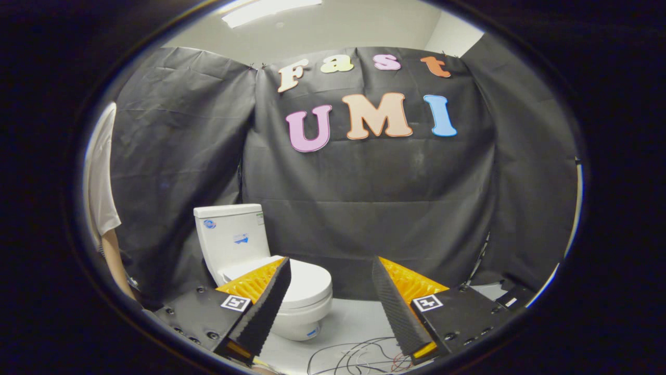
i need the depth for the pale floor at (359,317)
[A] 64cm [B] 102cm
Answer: A
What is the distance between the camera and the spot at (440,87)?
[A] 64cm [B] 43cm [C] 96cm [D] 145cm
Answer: A
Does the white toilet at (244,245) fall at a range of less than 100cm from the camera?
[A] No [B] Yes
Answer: B
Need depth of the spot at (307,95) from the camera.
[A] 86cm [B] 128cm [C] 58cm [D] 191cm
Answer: A
